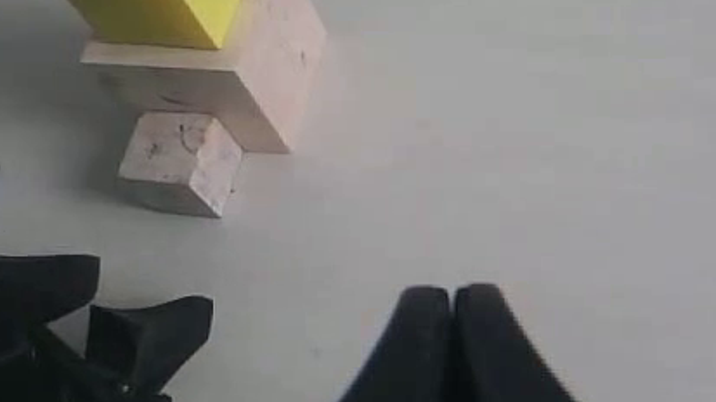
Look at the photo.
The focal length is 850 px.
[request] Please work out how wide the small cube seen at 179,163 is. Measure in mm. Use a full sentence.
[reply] For the small cube seen at 179,163, the width is 53 millimeters.
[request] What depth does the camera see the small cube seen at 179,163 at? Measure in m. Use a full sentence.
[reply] The distance from the camera to the small cube seen at 179,163 is 0.416 meters.
